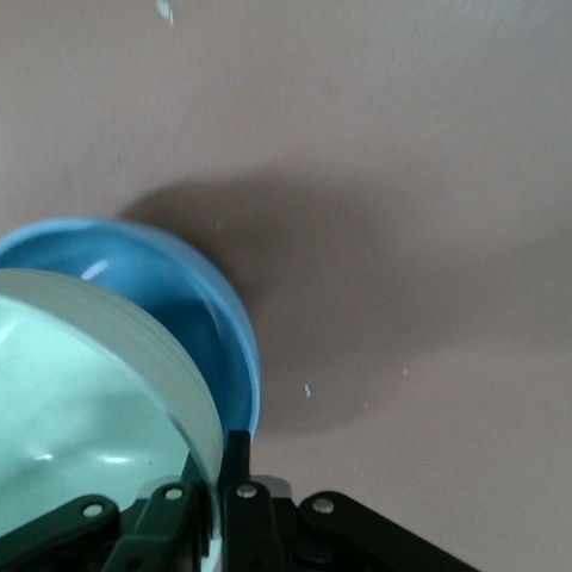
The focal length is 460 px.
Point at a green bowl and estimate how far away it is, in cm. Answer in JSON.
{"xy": [33, 405], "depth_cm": 17.9}
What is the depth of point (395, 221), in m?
0.194
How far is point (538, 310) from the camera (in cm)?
19.3
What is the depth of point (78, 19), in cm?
19.3
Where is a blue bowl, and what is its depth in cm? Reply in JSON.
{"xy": [171, 303], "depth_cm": 21.3}
